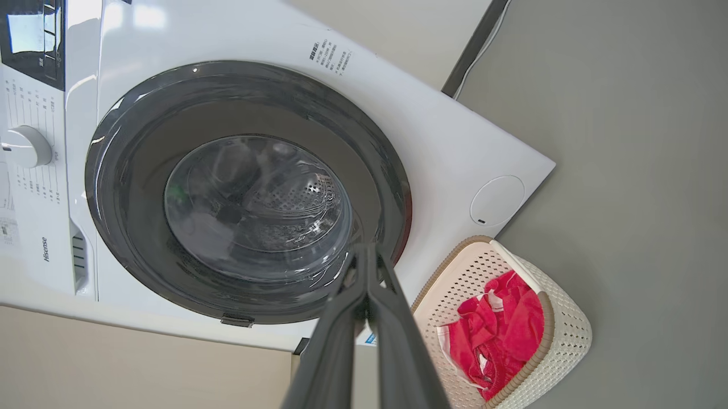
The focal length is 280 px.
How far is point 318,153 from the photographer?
1.430 ft

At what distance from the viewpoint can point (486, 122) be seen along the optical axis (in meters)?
0.461

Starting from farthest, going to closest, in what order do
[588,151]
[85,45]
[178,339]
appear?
[178,339] → [588,151] → [85,45]

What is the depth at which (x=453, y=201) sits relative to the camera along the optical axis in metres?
0.542

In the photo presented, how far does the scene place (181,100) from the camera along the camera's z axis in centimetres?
36.2

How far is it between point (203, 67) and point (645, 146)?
62.5 centimetres

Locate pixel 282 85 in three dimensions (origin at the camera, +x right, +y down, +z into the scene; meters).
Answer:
(-0.103, -0.183, 0.367)

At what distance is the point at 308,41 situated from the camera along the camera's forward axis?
14.89 inches

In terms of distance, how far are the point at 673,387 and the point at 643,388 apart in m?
0.032

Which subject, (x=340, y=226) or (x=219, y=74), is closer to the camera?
(x=219, y=74)

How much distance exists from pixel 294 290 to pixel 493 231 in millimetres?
444

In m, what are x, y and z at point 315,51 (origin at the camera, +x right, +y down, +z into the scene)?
(-0.064, -0.240, 0.386)

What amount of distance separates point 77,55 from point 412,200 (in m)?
0.517

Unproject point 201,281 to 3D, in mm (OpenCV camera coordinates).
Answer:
(-320, 108, 562)

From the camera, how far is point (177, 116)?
0.372m

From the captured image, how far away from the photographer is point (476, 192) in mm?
537

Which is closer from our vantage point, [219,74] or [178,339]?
[219,74]

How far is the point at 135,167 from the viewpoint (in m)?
0.400

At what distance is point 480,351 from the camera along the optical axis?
54.4 centimetres

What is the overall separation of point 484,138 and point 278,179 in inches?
14.23

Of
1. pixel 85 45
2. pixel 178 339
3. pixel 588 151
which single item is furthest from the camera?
pixel 178 339

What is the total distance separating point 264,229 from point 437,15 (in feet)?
2.739
